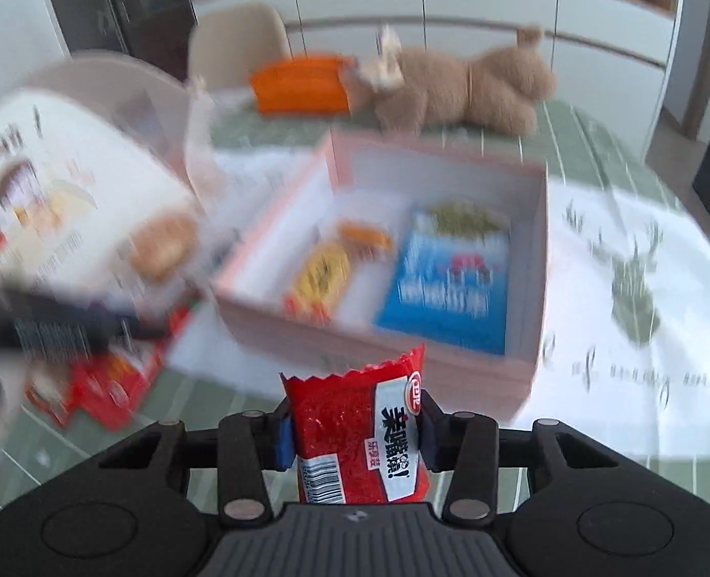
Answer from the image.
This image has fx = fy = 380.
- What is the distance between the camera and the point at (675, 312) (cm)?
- The point at (675, 312) sits about 23.9 cm away.
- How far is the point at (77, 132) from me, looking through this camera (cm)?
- 30.3 cm or so.
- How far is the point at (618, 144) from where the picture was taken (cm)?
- Roughly 40.9 cm.
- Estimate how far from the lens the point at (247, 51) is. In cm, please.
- It's 107.6 cm away.
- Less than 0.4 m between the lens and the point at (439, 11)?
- No.
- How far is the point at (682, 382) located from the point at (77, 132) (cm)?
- My estimate is 60.4 cm.
